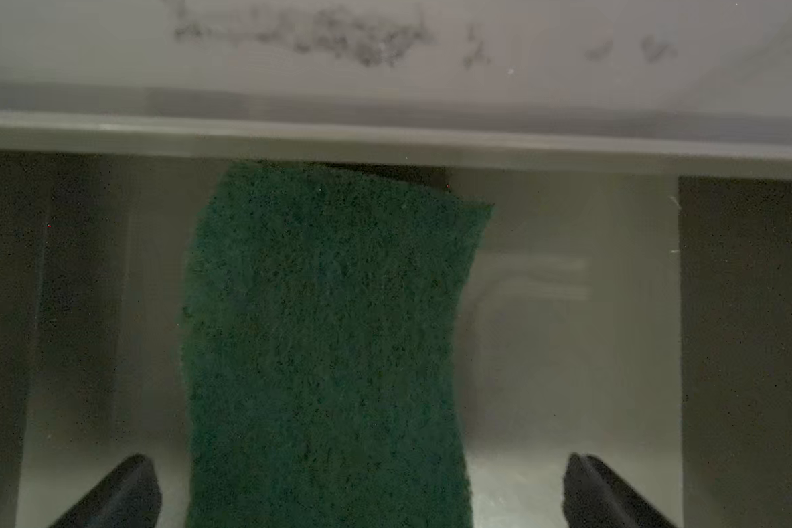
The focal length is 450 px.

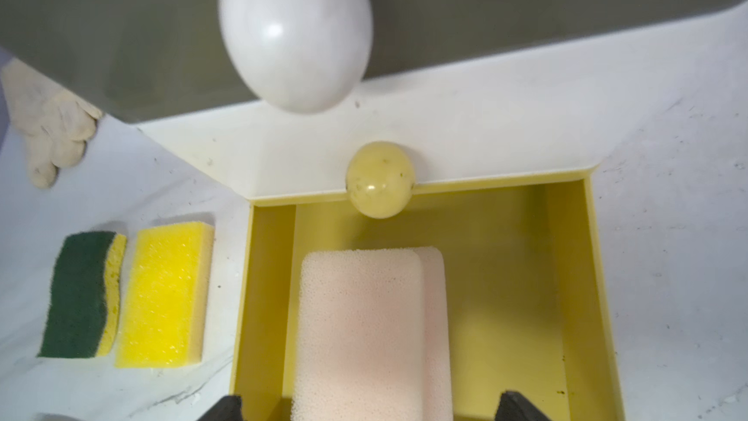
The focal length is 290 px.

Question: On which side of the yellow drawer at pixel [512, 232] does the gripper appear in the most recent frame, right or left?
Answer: Left

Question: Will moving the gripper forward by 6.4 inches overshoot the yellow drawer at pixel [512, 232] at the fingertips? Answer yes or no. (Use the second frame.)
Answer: Yes

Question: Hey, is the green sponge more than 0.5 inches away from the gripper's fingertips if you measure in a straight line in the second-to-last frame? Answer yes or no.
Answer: Yes

